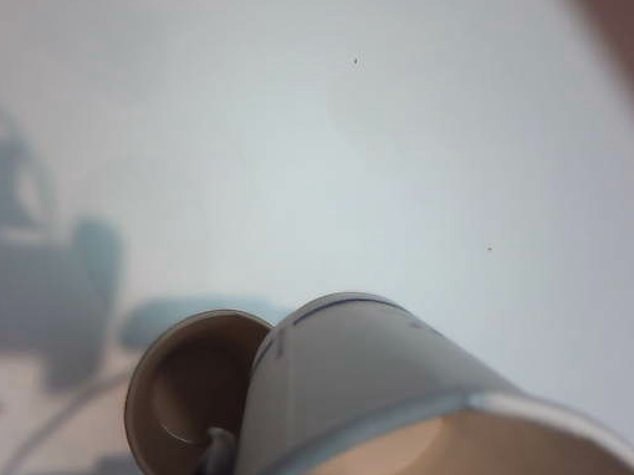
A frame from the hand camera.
From where the picture was taken, the spot at pixel (116,97) is about 13.6 inches away.
The z-distance from the camera to the spot at pixel (517,136) is 17.1 inches.
The spot at pixel (132,92) appears at a camera distance of 13.7 inches.
